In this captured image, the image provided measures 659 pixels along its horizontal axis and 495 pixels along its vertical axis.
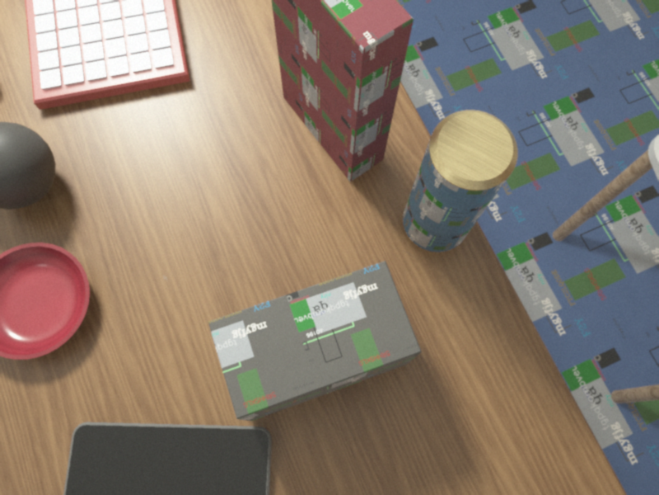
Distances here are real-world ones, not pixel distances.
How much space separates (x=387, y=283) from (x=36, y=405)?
0.274m

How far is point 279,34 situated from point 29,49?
0.242 m

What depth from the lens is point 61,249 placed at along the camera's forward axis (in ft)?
1.474

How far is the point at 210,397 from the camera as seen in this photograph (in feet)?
1.423

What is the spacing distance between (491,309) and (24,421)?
1.175 feet

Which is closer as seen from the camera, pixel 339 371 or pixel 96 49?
pixel 339 371

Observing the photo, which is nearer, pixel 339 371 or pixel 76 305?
pixel 339 371

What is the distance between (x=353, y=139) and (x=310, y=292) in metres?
0.115

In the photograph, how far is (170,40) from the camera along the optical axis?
0.509 meters

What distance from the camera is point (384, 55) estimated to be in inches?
13.28

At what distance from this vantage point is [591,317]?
1.330 m

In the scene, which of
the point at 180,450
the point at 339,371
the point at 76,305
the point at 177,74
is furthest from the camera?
the point at 177,74

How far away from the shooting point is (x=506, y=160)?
1.133 feet

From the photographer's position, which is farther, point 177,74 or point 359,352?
point 177,74

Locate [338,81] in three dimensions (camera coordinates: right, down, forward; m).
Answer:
(0.006, -0.106, 0.375)

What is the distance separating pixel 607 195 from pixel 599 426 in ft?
1.648

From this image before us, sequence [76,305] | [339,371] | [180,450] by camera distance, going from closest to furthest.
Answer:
1. [339,371]
2. [180,450]
3. [76,305]

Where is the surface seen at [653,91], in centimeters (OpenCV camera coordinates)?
(83.3, -39.9, 150.5)

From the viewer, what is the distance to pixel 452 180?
34.4cm

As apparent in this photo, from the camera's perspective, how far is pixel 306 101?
18.03 inches

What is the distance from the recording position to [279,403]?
36.0cm

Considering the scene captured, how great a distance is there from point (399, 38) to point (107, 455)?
0.340 metres

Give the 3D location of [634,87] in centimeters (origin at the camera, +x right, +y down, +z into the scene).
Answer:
(78.6, -41.0, 150.8)
